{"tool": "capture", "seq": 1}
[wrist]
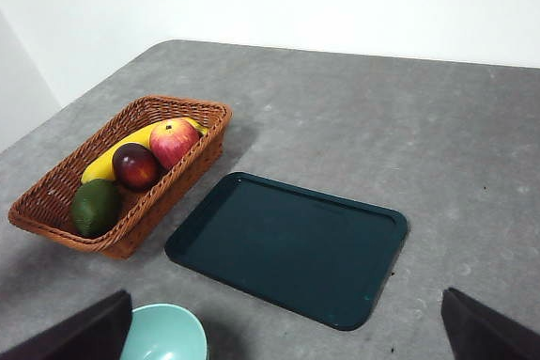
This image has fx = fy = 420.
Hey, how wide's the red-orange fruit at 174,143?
65 millimetres
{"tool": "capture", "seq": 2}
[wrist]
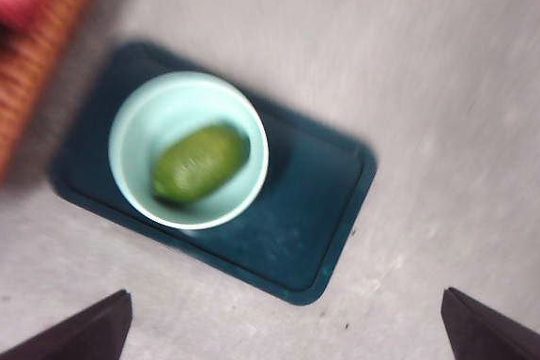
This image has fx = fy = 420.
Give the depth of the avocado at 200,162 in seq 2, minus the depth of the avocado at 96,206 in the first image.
-197 millimetres
